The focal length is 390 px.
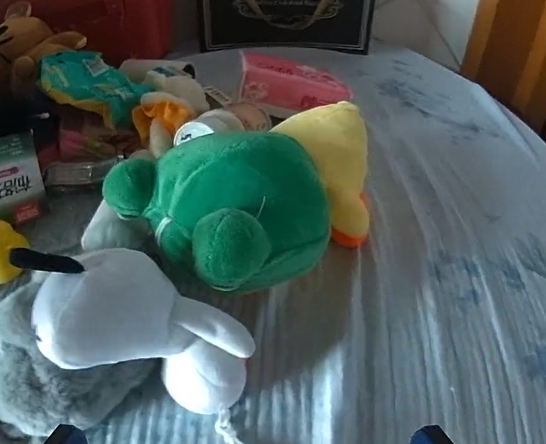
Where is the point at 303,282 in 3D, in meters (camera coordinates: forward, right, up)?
(0.287, 0.022, -0.045)

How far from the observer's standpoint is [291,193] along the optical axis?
0.221m

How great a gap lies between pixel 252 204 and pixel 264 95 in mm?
218

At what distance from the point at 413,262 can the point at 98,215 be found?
24.8cm

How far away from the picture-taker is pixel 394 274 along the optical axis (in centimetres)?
29.6

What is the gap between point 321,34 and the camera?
59.7 cm

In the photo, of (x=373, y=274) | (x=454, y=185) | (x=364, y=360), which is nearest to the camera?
(x=364, y=360)

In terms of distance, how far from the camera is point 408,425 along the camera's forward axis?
0.212m

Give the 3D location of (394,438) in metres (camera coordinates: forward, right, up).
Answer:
(0.207, 0.078, -0.130)

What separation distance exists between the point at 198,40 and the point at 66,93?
0.331 metres

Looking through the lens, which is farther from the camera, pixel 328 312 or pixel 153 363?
pixel 328 312

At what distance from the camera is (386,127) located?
0.452 m

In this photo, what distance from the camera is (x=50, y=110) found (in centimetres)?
33.8

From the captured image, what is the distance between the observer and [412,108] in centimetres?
50.0

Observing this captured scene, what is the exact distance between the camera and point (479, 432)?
0.681 ft

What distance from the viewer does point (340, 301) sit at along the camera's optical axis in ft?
0.905

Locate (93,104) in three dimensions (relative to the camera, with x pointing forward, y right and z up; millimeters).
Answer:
(318, -157, 115)

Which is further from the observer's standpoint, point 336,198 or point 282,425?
point 336,198

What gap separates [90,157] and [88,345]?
241 millimetres

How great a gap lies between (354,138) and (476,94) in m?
0.422

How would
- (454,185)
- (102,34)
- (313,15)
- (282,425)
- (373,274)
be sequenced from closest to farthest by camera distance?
1. (282,425)
2. (373,274)
3. (454,185)
4. (102,34)
5. (313,15)

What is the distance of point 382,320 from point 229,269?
0.455ft

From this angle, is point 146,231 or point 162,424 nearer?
point 162,424
